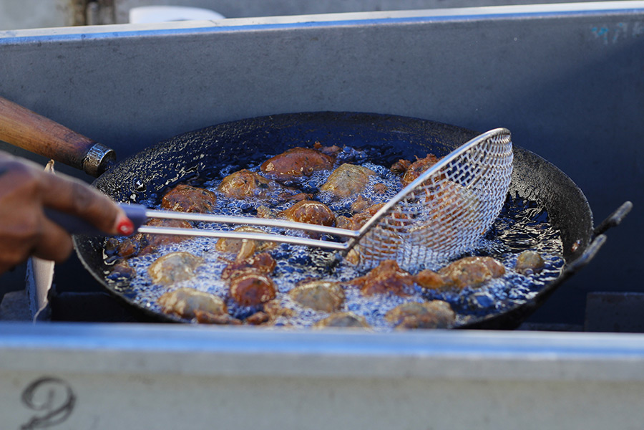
wondering how long the fried dough ball at pixel <461, 274> is

The length of the fried dough ball at pixel <461, 274> is about 5.9 cm.

For the black wok at pixel <340, 134> and the fried dough ball at pixel <461, 274>, whose distance to the camera is larger?

Of the two, the black wok at pixel <340, 134> and the fried dough ball at pixel <461, 274>, the farther is the black wok.

